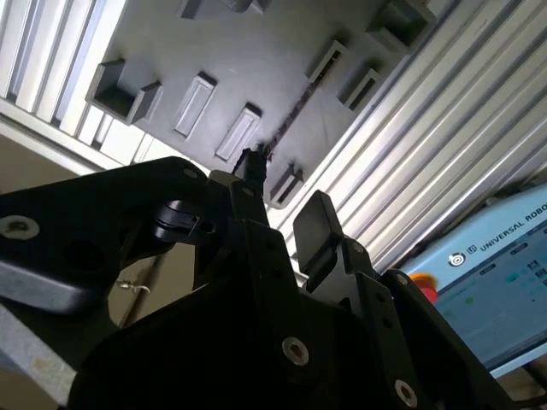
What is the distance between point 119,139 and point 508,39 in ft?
1.163

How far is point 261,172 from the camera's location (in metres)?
0.138

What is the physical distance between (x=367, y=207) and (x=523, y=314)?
0.755 ft

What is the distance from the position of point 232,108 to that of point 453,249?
0.848 ft

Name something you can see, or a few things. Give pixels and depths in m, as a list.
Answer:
- tray [249,51]: 0.279 m

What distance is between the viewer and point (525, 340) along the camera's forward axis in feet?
1.330

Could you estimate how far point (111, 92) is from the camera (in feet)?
0.934

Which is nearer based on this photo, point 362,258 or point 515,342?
point 362,258

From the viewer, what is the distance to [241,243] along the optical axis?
0.089 metres

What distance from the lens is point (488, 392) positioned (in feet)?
0.255

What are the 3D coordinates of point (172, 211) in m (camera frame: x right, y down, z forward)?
(-0.029, 0.002, 0.096)

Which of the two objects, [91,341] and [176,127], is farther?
[176,127]

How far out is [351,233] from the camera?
372 mm

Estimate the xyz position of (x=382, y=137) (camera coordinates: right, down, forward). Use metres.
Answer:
(0.104, -0.063, 0.321)

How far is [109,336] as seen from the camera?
0.062m

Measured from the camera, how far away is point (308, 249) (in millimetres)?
130

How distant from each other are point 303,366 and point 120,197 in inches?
2.31

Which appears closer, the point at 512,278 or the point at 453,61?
the point at 453,61
